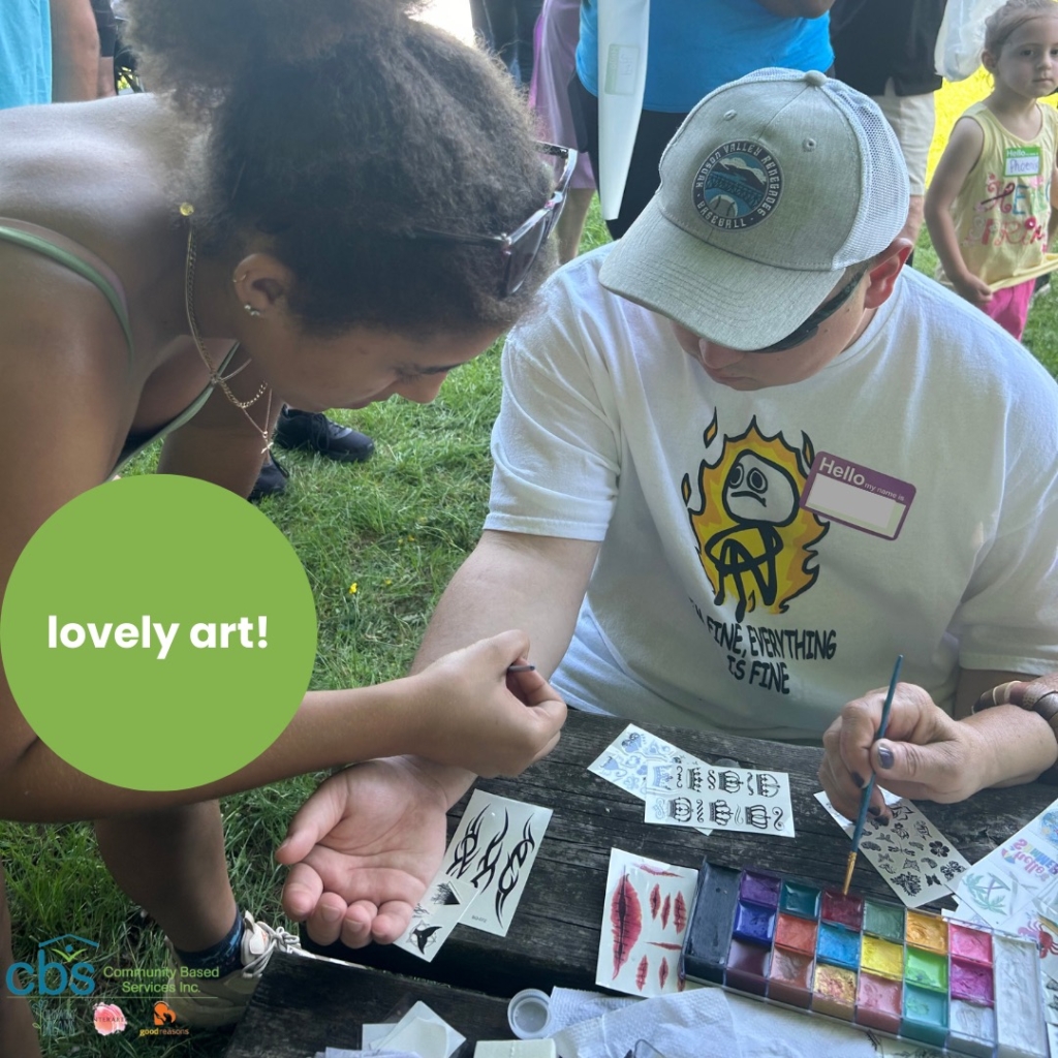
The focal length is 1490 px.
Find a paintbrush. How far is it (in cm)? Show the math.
Pixel: (871, 783)
Opposite edges: (843, 891), (900, 654)
Span in the image = √((900 − 843)² + (891 − 654)²) = 244 px
True span ≈ 16.2 cm
Distance = focal length × true span / span in the image = 1490 × 16.2 / 244 = 98.9 cm
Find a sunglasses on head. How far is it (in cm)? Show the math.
Pixel: (522, 234)
Opposite edges: (498, 249), (574, 164)
Span in the image = √((574 − 498)² + (249 − 164)²) = 114 px
True span ≈ 7.8 cm
Distance = focal length × true span / span in the image = 1490 × 7.8 / 114 = 101.9 cm
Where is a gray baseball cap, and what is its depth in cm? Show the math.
Pixel: (763, 209)
Opposite edges: (651, 308), (875, 104)
Span in the image = √((875 − 651)² + (308 − 104)²) = 303 px
True span ≈ 22.1 cm
Distance = focal length × true span / span in the image = 1490 × 22.1 / 303 = 108.7 cm
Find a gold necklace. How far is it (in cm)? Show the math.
Pixel: (201, 348)
Opposite edges: (180, 207), (262, 454)
Span in the image = √((262 − 180)² + (454 − 207)²) = 260 px
True span ≈ 18.2 cm
Distance = focal length × true span / span in the image = 1490 × 18.2 / 260 = 104.3 cm
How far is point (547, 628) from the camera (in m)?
1.196
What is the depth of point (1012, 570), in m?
1.153
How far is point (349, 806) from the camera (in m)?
1.008
